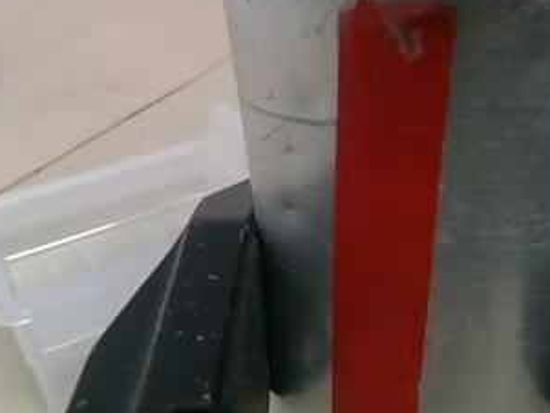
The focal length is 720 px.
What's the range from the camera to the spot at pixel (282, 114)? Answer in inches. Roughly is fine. Approximately 3 in
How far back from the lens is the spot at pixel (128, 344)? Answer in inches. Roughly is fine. Approximately 3 in
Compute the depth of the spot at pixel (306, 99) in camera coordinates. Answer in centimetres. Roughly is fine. Approximately 7 cm
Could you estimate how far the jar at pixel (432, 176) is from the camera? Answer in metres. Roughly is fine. Approximately 0.06 m
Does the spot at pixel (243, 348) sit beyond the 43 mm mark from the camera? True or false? True
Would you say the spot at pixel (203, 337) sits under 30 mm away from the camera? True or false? False
